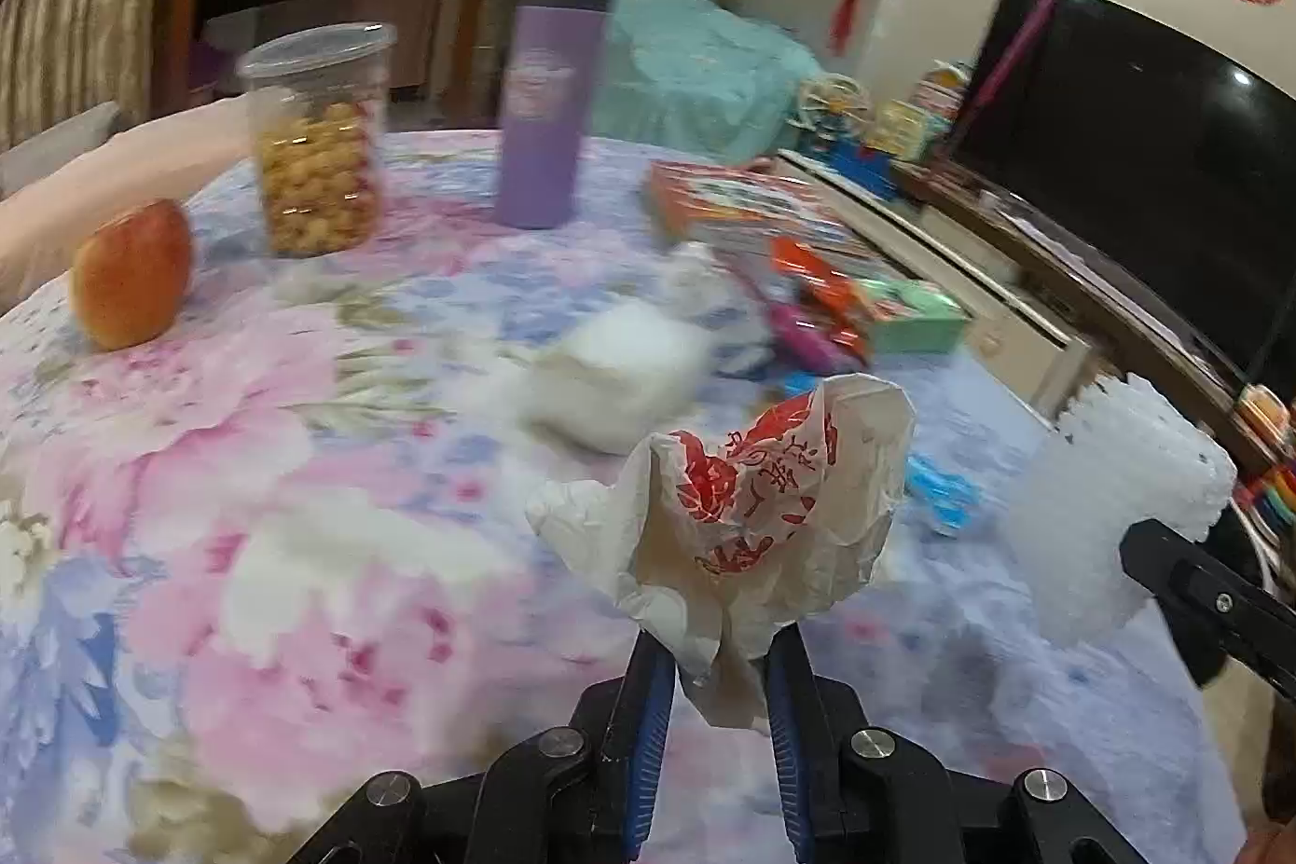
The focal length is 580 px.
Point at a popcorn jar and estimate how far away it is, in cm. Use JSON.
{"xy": [318, 86], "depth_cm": 20.7}
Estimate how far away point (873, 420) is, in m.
0.09
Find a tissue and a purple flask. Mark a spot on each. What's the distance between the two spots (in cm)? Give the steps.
Tissue: at (742, 536), depth ≈ 9.5 cm
Purple flask: at (561, 14), depth ≈ 25.2 cm
Offset in the image plane ≈ 31.4 cm
Depth offset = 25.2 − 9.5 = 15.7 cm
Total distance = √(offset in the image plane² + depth offset²) = √(31.4² + 15.7²) = 35.1 cm
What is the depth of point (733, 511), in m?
0.09
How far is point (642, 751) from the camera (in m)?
0.08
